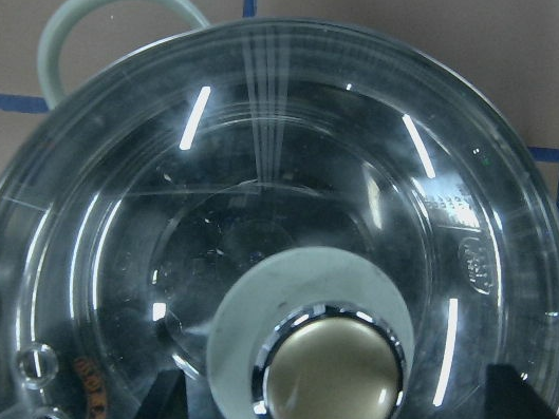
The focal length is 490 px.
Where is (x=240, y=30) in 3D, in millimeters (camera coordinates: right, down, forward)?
(-15, -69, 187)

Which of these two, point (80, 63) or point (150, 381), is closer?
point (150, 381)

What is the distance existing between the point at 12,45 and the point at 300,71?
204 millimetres

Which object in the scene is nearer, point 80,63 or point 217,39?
point 217,39

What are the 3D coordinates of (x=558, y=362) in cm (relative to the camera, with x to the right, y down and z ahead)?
(12.2, 6.7, 21.0)

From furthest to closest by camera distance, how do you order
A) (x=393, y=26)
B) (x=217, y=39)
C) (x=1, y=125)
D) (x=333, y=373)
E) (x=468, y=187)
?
1. (x=393, y=26)
2. (x=1, y=125)
3. (x=468, y=187)
4. (x=217, y=39)
5. (x=333, y=373)

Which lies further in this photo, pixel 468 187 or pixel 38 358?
pixel 468 187

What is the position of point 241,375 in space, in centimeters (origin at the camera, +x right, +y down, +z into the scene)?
(-1.2, 5.3, 15.7)

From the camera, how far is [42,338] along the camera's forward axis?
0.195 meters

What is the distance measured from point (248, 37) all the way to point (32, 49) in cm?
18.3

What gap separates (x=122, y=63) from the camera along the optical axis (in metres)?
0.182

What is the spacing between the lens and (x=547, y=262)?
0.678 ft

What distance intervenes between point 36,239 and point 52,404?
0.065 meters

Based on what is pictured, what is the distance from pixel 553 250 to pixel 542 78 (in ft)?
0.640

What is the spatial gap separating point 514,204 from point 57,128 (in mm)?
187

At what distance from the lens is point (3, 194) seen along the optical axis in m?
0.180

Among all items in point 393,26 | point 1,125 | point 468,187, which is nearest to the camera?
point 468,187

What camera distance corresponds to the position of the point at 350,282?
0.160 meters

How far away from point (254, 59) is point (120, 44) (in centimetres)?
15.1

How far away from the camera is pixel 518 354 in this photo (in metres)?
0.216

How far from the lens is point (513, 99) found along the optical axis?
1.128ft

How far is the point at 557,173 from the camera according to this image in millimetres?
351

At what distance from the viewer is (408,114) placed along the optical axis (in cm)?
20.5
